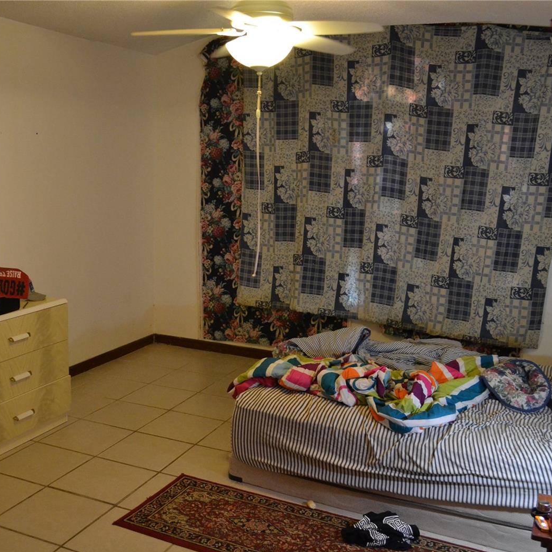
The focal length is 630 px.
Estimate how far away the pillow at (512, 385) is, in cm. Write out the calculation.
Edges: (485, 384), (550, 384)
True size ≈ 29.7 cm
Size in the image = 550 - 485 = 65 px
Distance = focal length · true size / size in the image = 630 · 29.7 / 65 = 287.9 cm
